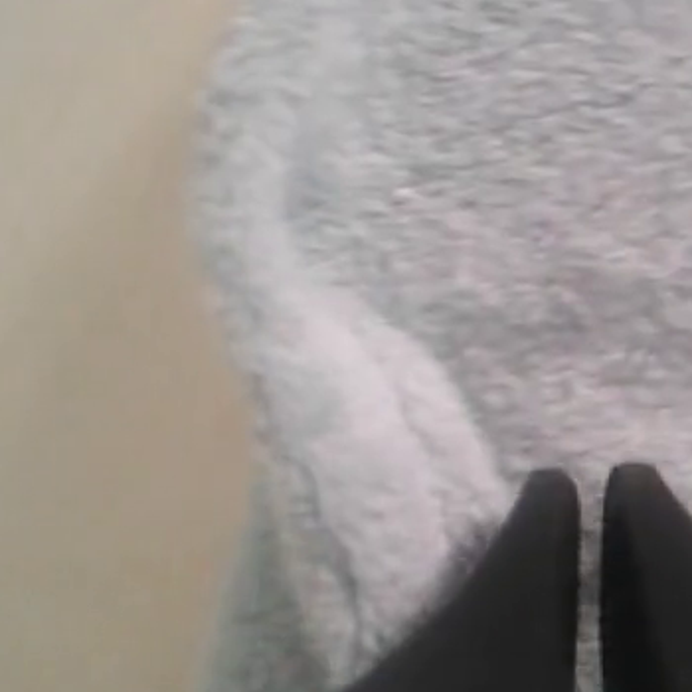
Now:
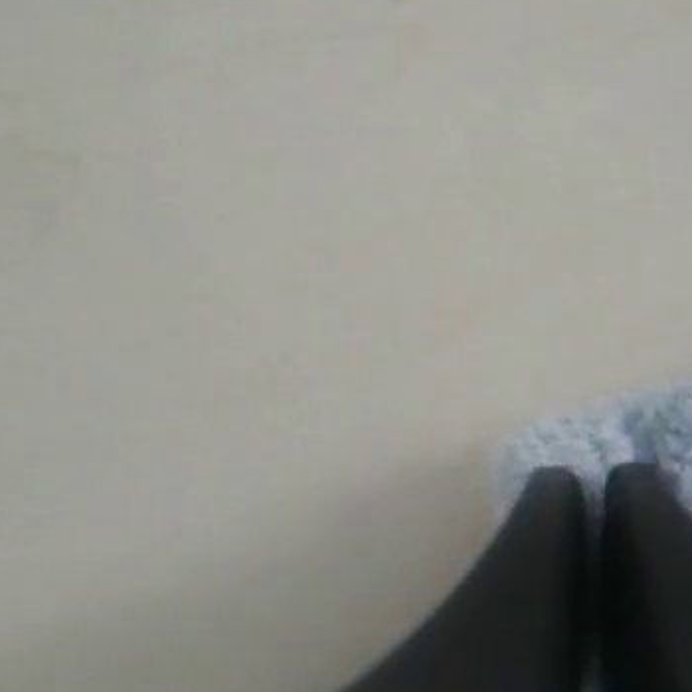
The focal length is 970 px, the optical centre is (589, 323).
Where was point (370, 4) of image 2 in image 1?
out of view
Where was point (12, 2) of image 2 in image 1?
out of view
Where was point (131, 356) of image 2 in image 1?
out of view
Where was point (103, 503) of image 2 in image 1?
out of view
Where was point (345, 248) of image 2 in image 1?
out of view
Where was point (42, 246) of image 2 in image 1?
out of view
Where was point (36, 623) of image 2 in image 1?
out of view
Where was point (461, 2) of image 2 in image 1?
out of view
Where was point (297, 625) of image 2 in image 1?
out of view
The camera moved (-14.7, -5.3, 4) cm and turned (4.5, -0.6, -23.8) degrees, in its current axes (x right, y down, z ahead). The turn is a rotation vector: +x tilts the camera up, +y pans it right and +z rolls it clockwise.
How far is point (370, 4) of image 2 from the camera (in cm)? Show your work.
Same point in image 1: out of view, so can't triangulate
Estimated depth ≈ 17.1 cm
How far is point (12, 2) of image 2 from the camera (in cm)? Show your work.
Same point in image 1: out of view, so can't triangulate
Estimated depth ≈ 18.3 cm
